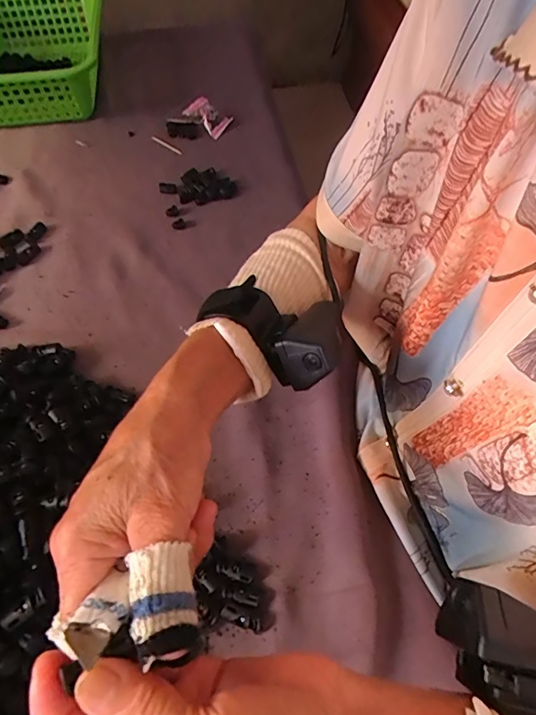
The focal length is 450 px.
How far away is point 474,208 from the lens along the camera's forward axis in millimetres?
215

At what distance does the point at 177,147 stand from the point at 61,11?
1.333ft

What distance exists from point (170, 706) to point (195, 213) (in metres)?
0.484

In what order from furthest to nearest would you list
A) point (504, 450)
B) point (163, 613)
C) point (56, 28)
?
point (56, 28) > point (504, 450) > point (163, 613)

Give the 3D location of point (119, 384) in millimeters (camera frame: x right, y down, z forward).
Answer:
(-133, 24, 400)

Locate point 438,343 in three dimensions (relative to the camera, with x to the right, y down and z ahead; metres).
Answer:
(0.110, -0.009, 0.288)

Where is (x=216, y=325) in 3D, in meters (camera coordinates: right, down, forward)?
(-0.030, -0.019, 0.262)

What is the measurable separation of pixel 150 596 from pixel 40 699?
0.159 feet

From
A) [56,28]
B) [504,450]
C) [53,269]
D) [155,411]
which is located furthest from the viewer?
[56,28]

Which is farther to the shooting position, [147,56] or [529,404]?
[147,56]

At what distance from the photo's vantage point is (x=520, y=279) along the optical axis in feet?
0.696

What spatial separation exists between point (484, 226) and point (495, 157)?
0.121 ft

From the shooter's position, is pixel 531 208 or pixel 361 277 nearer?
pixel 531 208

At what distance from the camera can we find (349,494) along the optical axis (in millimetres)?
340

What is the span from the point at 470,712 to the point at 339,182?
0.290 metres

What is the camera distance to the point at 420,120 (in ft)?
0.759

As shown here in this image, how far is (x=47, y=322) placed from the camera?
443 mm

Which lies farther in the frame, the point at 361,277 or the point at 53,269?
the point at 53,269

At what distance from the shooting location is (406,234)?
0.294 m

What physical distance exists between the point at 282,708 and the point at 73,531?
0.346 feet

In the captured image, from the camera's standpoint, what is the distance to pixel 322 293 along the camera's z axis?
0.331 metres

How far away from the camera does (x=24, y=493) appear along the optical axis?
0.298 m

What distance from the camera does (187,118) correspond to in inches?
25.25
